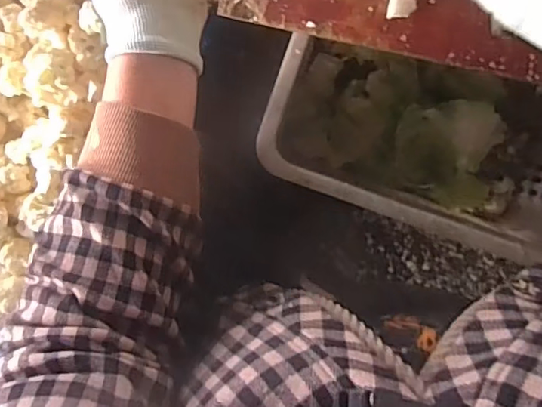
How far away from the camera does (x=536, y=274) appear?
14.20 inches

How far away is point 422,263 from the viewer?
868 mm

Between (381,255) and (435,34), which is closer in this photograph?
(435,34)

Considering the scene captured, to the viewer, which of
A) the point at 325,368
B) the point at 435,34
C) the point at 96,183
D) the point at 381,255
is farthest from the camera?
the point at 381,255

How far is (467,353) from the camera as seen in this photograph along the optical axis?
1.010ft

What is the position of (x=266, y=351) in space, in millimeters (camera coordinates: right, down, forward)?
(-5, 75, 313)

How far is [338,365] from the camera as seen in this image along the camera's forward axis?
296mm

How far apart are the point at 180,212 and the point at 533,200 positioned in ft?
1.883

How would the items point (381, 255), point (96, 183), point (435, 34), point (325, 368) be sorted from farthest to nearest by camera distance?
point (381, 255)
point (435, 34)
point (96, 183)
point (325, 368)

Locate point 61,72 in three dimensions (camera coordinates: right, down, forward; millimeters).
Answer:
(-209, -129, 511)

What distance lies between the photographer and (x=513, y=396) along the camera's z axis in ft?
0.905

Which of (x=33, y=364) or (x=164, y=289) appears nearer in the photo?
(x=33, y=364)

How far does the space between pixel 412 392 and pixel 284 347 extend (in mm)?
64

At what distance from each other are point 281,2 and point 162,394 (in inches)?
12.84

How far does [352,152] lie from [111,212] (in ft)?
1.678

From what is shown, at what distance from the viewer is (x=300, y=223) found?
0.881 m

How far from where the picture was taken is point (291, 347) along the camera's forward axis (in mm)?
310

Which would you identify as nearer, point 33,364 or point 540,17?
point 33,364

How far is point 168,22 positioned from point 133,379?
21.4cm

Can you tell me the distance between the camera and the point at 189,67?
1.174 ft

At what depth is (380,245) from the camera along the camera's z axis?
0.873 meters

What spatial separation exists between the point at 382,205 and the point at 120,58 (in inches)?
12.58

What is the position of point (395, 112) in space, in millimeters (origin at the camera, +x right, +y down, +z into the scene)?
(161, -126, 749)
